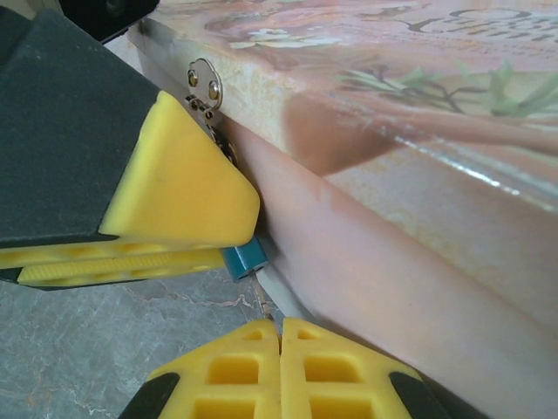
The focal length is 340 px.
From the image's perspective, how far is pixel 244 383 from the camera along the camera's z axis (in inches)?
2.89

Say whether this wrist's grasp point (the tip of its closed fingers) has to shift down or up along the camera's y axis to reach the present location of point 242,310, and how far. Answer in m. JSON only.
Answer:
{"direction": "down", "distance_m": 0.032}

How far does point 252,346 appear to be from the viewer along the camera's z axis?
74mm

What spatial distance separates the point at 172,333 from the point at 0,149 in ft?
0.642

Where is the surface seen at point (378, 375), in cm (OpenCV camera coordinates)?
(1.8, 3.1, 6.3)

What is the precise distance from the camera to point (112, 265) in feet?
0.306

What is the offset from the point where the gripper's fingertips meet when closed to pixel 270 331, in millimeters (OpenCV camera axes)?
(-3, -5, -11)

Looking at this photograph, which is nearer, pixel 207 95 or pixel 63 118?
pixel 63 118

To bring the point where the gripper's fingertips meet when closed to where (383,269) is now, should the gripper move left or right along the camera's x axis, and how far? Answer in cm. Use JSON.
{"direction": "right", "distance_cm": 1.9}

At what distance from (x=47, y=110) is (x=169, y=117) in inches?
0.94

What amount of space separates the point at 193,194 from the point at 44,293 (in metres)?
0.322

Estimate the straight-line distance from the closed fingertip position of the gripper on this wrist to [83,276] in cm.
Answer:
6.3

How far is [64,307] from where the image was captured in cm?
29.4

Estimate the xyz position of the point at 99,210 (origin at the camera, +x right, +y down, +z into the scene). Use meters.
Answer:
(-0.036, 0.001, 0.067)

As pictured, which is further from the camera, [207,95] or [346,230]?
[207,95]

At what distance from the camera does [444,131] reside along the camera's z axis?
0.043 metres

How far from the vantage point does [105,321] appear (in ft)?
0.868

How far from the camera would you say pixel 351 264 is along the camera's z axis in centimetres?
7.2

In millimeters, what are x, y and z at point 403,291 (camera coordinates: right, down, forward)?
(22, 15, 62)

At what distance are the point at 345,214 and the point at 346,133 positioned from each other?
1.9 cm

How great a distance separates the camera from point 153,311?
9.87 inches

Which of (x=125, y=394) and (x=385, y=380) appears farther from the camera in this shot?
(x=125, y=394)

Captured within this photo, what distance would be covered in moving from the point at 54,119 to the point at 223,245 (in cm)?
4.6

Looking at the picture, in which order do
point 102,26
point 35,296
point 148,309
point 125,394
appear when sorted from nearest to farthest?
point 102,26 → point 125,394 → point 148,309 → point 35,296

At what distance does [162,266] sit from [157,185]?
1.44 inches

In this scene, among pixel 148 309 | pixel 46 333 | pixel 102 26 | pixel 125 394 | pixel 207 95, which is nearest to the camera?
pixel 207 95

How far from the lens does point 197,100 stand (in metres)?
0.098
